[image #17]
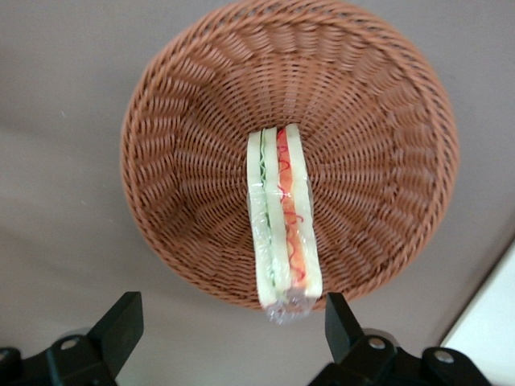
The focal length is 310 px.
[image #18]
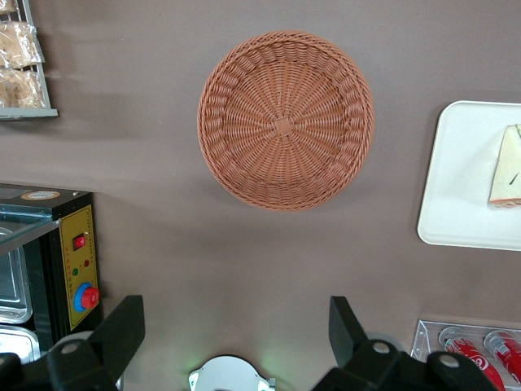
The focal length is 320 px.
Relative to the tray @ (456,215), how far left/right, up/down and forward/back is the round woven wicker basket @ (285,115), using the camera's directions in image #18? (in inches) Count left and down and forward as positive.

(12.9, -7.0, -1.3)

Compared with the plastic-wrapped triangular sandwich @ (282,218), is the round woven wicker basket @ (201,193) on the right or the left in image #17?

left

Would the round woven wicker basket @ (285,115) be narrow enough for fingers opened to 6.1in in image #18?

No

